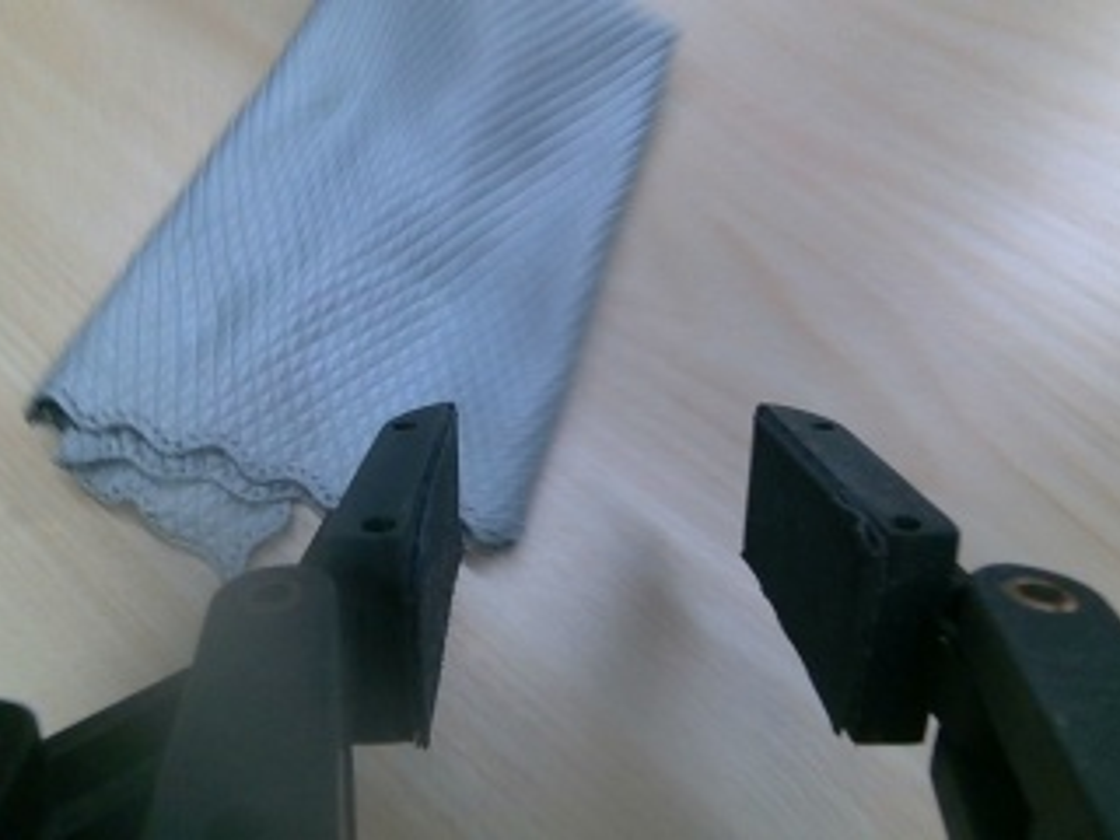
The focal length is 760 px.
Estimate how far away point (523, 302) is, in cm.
14.2
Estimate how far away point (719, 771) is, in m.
0.117
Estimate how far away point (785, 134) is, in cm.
16.9
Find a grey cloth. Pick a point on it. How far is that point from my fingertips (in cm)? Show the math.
Where the fingertips would meet: at (598, 463), depth ≈ 11.2 cm
Grey cloth: at (355, 285), depth ≈ 13.9 cm
Forward = object depth − fingertip depth = 13.9 − 11.2 = 2.7 cm
Right of the fingertips ≈ -4.2 cm
Down from the fingertips ≈ -3.1 cm
Straight-line distance = √(forward² + right² + down²) = √(2.7² + (-4.2)² + (-3.1)²) = 5.9 cm
